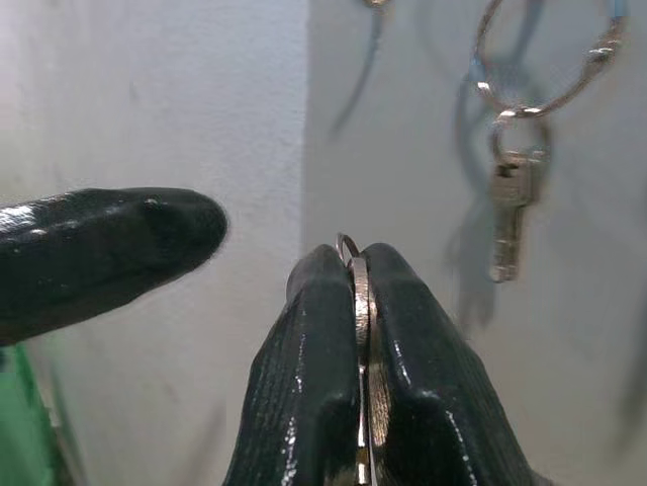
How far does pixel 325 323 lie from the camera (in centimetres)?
6.6

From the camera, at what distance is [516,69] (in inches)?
4.72

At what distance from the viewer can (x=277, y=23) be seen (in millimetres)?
206

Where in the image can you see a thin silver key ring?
[350,248]

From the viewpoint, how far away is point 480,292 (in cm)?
14.1

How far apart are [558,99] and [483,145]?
2.4cm

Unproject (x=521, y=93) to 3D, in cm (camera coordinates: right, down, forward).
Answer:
(5.8, -4.3, 12.0)

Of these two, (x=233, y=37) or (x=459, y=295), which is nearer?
(x=459, y=295)

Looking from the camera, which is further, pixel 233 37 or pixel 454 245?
pixel 233 37

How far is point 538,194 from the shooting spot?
12.1 cm

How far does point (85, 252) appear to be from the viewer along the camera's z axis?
9.3cm

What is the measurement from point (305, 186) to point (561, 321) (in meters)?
0.132

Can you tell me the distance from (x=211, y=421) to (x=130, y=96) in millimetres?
312

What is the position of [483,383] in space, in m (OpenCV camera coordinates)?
(0.024, 0.022, 0.062)

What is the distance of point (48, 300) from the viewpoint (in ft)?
0.295

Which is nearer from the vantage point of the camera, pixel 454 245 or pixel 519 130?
pixel 519 130

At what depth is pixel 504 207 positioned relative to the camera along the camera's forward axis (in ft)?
0.422

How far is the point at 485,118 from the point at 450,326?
0.085 metres
